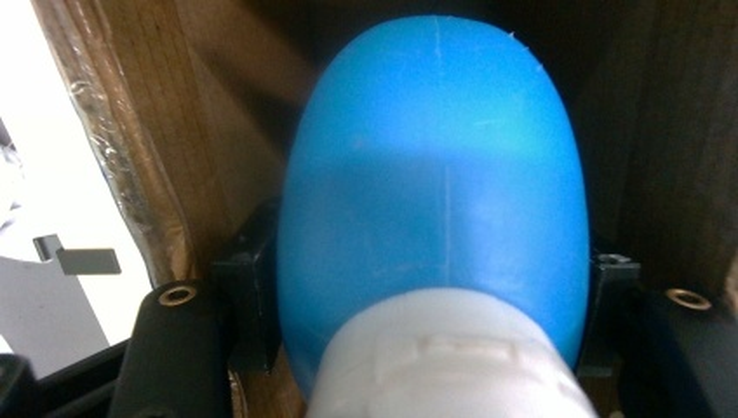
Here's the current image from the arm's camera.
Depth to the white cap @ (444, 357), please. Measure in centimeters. 5 cm, roughly.
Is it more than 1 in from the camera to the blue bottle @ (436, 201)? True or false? true
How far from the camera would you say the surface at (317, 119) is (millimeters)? I'd say 75 mm.
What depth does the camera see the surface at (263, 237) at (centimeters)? Estimated at 8 cm.
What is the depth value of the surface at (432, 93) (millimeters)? The camera is 69 mm from the surface at (432, 93).
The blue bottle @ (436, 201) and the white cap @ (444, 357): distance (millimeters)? About 26 mm apart.
